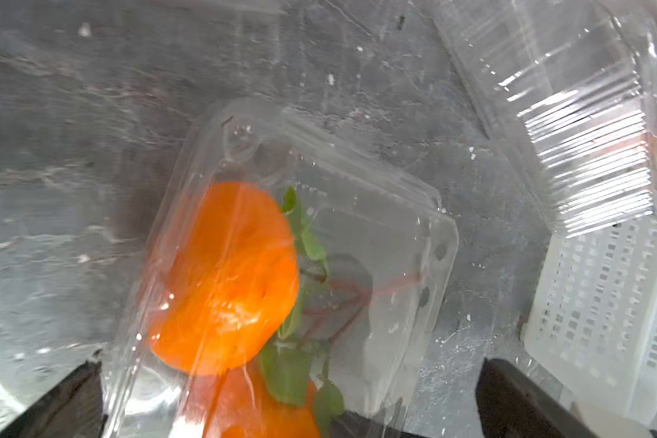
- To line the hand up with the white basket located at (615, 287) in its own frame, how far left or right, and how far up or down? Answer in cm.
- 31.3 cm right, then 17.7 cm down
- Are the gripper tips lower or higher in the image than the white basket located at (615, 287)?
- lower
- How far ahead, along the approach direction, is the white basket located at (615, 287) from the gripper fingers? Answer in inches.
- 8.8 in
